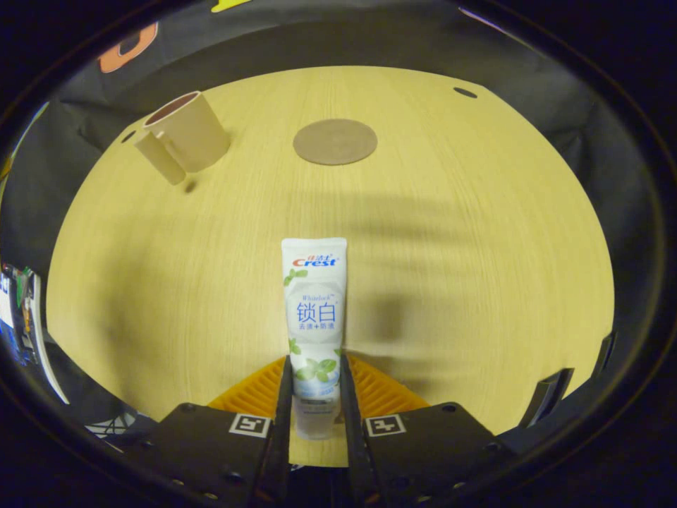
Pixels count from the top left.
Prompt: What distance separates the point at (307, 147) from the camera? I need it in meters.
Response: 0.203 m

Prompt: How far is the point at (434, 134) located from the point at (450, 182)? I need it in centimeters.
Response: 8.3 cm

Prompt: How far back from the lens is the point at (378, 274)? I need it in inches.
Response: 6.1 in

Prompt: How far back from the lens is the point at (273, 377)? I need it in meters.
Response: 0.106 m

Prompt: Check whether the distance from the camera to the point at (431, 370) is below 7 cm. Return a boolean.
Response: false

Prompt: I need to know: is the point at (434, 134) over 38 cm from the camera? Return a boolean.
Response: false

